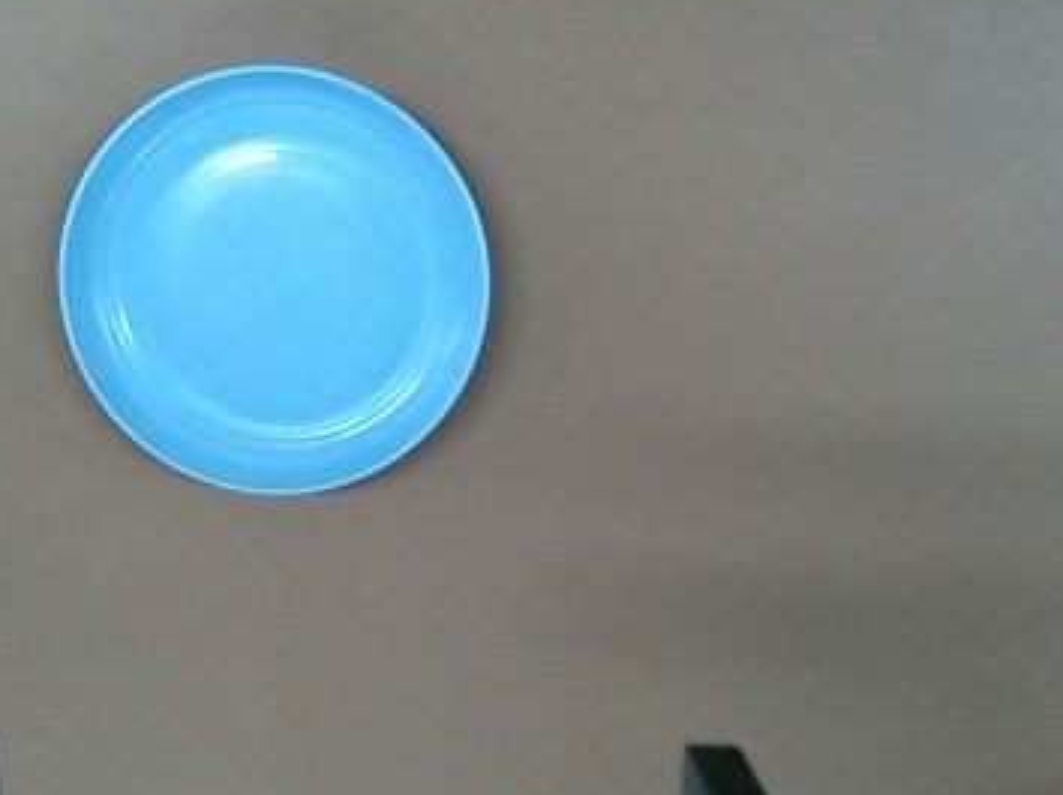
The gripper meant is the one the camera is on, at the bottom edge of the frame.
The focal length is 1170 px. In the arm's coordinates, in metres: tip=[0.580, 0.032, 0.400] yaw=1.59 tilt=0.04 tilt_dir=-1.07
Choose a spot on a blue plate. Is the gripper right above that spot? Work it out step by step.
Blue plate: at (271, 241)
Going straight down, the gripper lands at: (427, 365)
Error right in the picture ~ -0.074 m
Error up in the picture ~ 0.058 m
Picture right, in the arm's axes = (cos(yaw), sin(yaw)) = (cos(1.59), sin(1.59)) = (-0.019, 1.000)
Picture up, in the arm's axes = (-sin(yaw), cos(yaw)) = (-1.000, -0.019)
Move = error right * picture right + error up * picture up = -0.074 * (-0.019, 1.000) + 0.058 * (-1.000, -0.019) = (-0.057, -0.075) m
Goal = tip + move = (0.580, 0.032) + (-0.057, -0.075) = (0.523, -0.043) m
Length of the move = sqrt((-0.057)**2 + (-0.075)**2) = 0.094 m
Lined up (within 0.02 m)? 0.094 >= 0.02, so no
